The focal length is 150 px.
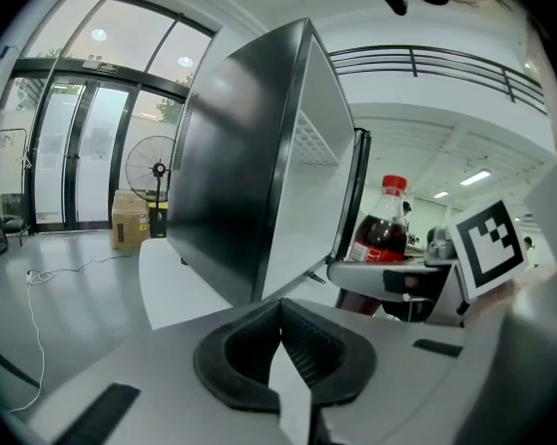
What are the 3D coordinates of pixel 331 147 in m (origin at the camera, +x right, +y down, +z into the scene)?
(0.187, -0.268, 0.488)

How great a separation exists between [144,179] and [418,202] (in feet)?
23.736

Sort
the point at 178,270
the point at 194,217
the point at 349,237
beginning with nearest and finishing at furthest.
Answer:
the point at 194,217 → the point at 178,270 → the point at 349,237

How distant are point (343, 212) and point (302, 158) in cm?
23.2

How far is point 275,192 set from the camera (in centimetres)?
16.7

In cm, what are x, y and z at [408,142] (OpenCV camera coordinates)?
(257.3, -163.5, 224.4)

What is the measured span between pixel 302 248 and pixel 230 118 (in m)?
0.394

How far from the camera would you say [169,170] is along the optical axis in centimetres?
170.1

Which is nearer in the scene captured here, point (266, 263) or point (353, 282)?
point (353, 282)

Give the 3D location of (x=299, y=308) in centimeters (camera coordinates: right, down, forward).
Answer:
(1.3, 5.4, 8.6)

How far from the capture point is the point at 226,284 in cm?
21.9

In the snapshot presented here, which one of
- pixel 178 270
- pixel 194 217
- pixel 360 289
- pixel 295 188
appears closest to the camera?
pixel 360 289

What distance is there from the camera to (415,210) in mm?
4282

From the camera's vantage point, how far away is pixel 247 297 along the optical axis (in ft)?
0.631

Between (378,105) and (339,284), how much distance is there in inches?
96.37

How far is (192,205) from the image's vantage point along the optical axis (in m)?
0.270

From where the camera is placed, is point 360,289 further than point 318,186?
No

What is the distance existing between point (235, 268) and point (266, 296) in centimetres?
6.3

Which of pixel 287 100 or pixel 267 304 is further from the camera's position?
pixel 287 100

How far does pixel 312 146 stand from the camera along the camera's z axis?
0.376 m

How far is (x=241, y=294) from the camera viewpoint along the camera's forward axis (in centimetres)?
19.9

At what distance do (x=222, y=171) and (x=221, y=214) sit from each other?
6.4 centimetres

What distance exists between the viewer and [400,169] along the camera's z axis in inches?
132.30
